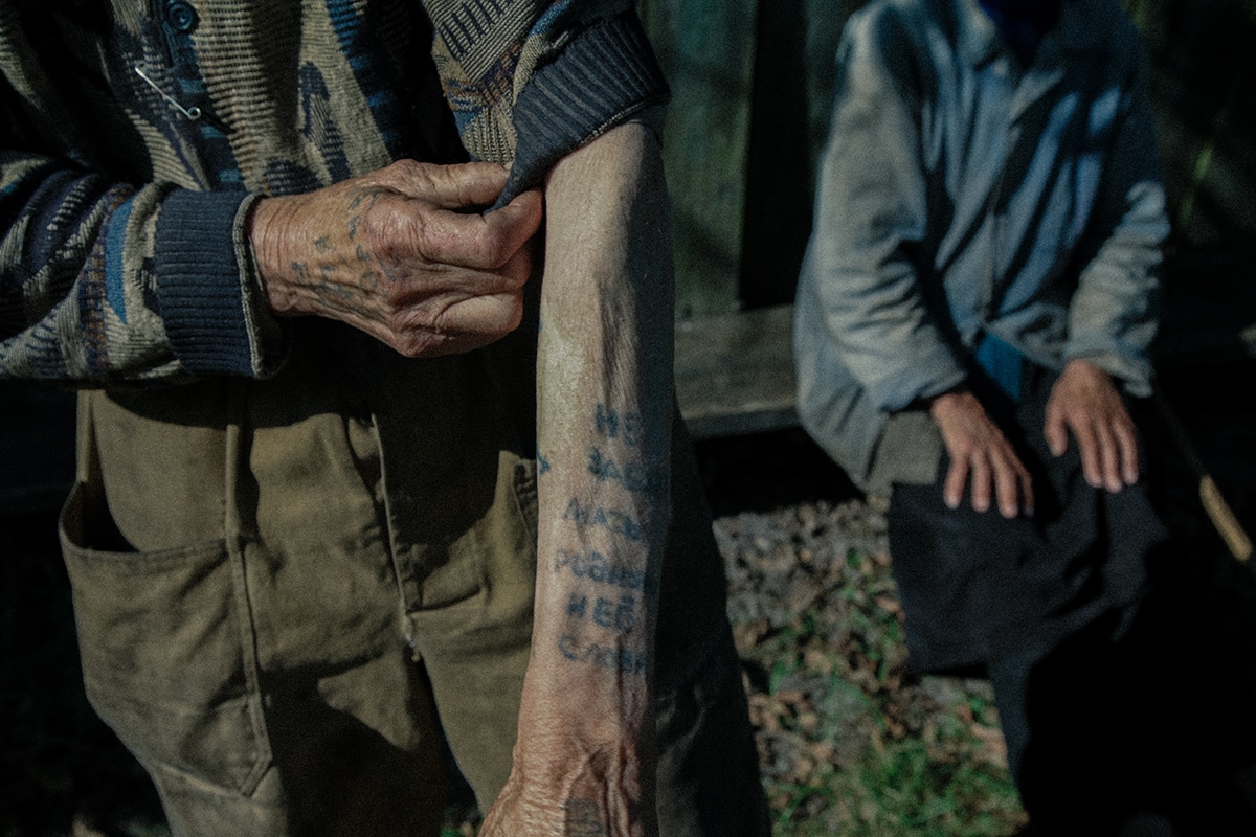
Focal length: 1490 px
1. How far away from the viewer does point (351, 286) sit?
About 740mm.
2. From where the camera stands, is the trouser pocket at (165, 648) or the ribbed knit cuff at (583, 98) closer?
The ribbed knit cuff.
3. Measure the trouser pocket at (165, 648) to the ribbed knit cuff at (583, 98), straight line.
About 396mm.
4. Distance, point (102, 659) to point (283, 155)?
About 320mm.
